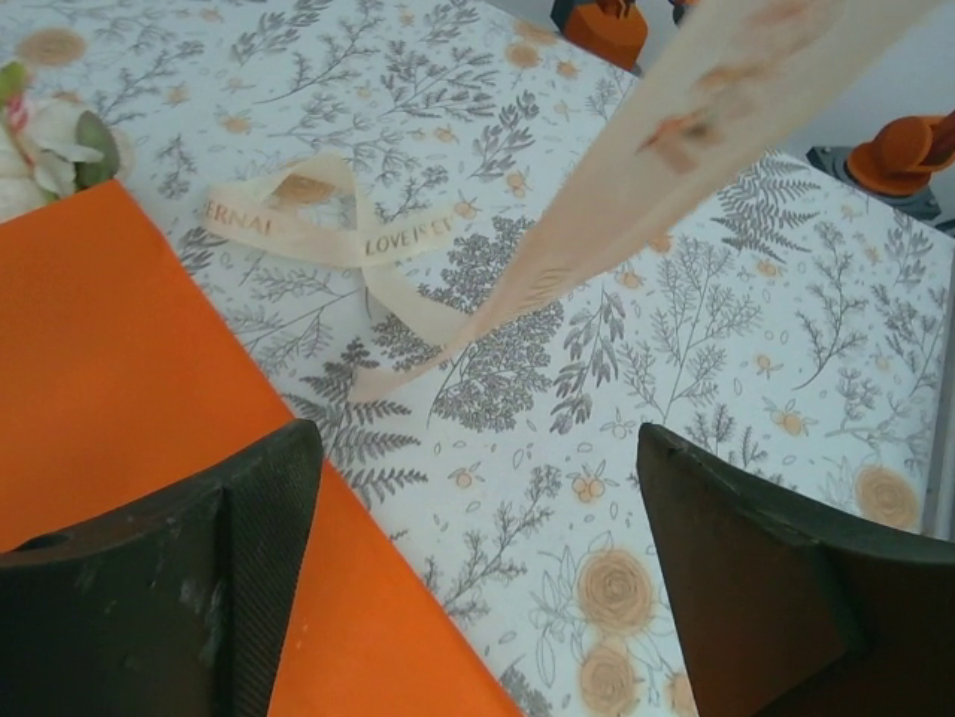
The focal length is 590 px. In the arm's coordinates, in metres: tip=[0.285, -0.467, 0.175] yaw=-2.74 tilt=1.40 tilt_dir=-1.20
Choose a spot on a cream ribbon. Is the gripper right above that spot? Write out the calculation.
Cream ribbon: at (236, 215)
Where the gripper would land: (429, 560)
Gap right in the picture: about -0.127 m
Gap up in the picture: about 0.195 m
Picture right, in the arm's axes = (cos(yaw), sin(yaw)) = (cos(-2.74), sin(-2.74)) = (-0.920, -0.391)
Picture up, in the arm's axes = (-sin(yaw), cos(yaw)) = (0.391, -0.920)
Move = gap right * picture right + gap up * picture up = -0.127 * (-0.920, -0.391) + 0.195 * (0.391, -0.920) = (0.193, -0.130) m
Target = tip + move = (0.285, -0.467) + (0.193, -0.130) = (0.478, -0.597) m
Distance to move = sqrt(0.193^2 + (-0.130)^2) = 0.233 m
Lined up (within 0.02 m)? 0.233 >= 0.02, so no
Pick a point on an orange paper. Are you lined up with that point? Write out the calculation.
Orange paper: at (130, 389)
Where the gripper would land: (429, 560)
Gap right in the picture: about -0.143 m
Gap up in the picture: about 0.063 m
Picture right, in the arm's axes = (cos(yaw), sin(yaw)) = (cos(-2.74), sin(-2.74)) = (-0.920, -0.391)
Picture up, in the arm's axes = (-sin(yaw), cos(yaw)) = (0.391, -0.920)
Move = gap right * picture right + gap up * picture up = -0.143 * (-0.920, -0.391) + 0.063 * (0.391, -0.920) = (0.156, -0.002) m
Target = tip + move = (0.285, -0.467) + (0.156, -0.002) = (0.441, -0.469) m
Distance to move = sqrt(0.156^2 + (-0.002)^2) = 0.156 m
Lined up (within 0.02 m)? 0.156 >= 0.02, so no
